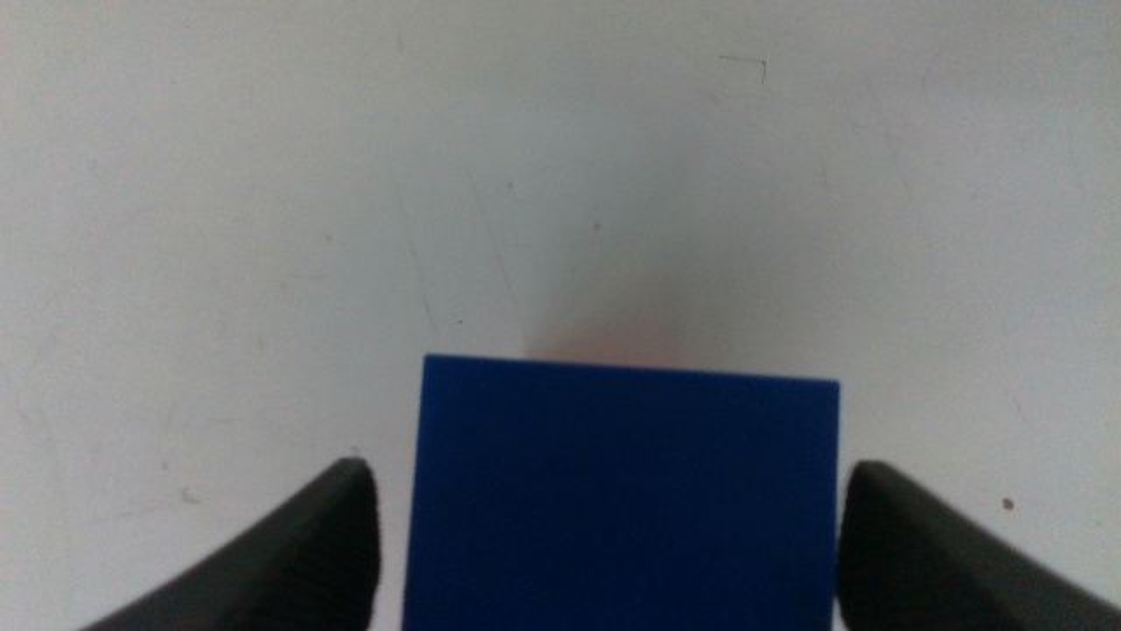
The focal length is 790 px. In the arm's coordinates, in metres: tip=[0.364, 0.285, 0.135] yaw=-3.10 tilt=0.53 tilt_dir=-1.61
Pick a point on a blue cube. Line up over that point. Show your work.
Blue cube: pixel (622, 500)
Going straight down, the gripper lands at: (597, 533)
Error right in the image: about 0.003 m
Error up in the image: about 0.005 m
Image right, in the arm's axes = (cos(yaw), sin(yaw)) = (cos(-3.10), sin(-3.10)) = (-0.999, -0.042)
Image up, in the arm's axes = (-sin(yaw), cos(yaw)) = (0.042, -0.999)
Move = error right * image right + error up * image up = 0.003 * (-0.999, -0.042) + 0.005 * (0.042, -0.999) = (-0.003, -0.005) m
Target = tip + move = (0.364, 0.285) + (-0.003, -0.005) = (0.361, 0.280) m
Distance to move = sqrt((-0.003)^2 + (-0.005)^2) = 0.006 m
Lined up before moving (within 0.02 m)? 0.006 < 0.02, so yes
